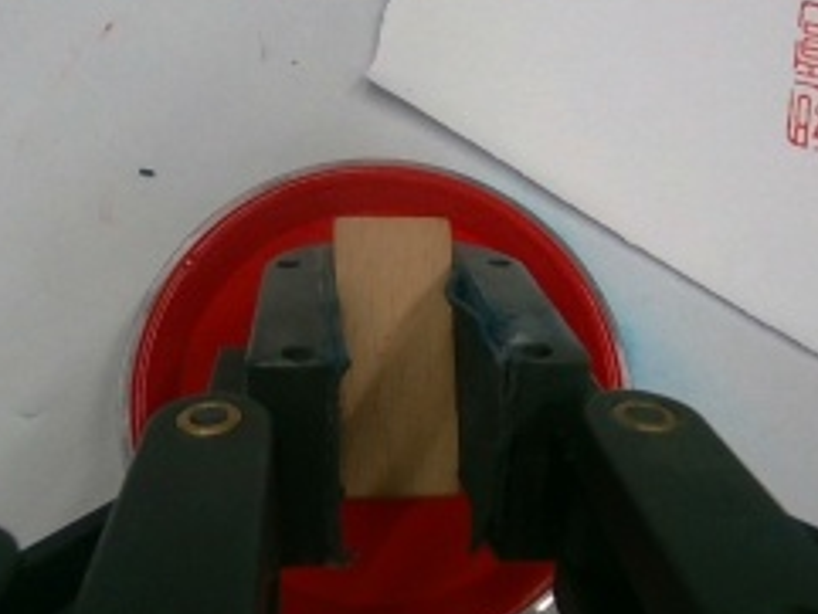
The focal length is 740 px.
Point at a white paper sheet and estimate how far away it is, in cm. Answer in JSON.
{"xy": [622, 66], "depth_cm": 14.1}
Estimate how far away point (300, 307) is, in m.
0.089
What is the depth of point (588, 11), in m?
0.143
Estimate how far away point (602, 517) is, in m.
0.072
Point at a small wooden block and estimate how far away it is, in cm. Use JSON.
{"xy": [392, 249], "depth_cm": 9.2}
